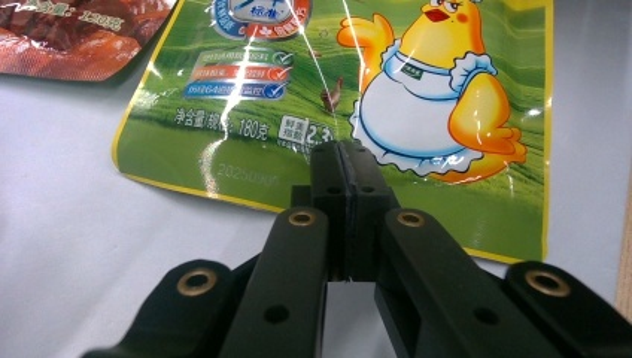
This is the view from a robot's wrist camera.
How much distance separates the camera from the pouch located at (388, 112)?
The depth is 10.7 centimeters.
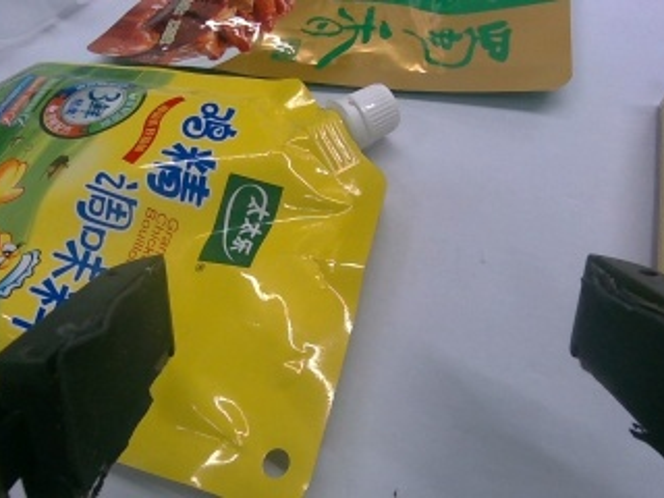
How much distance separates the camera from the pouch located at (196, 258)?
The depth is 14.3 centimeters.
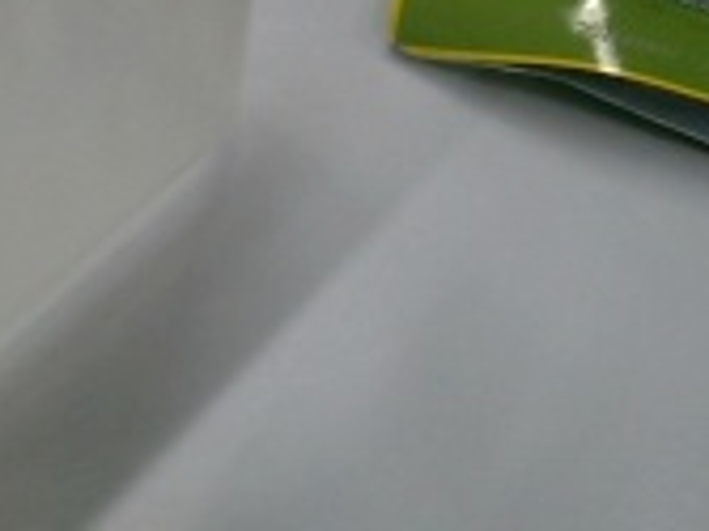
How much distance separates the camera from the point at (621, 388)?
The depth is 17.0 centimeters.
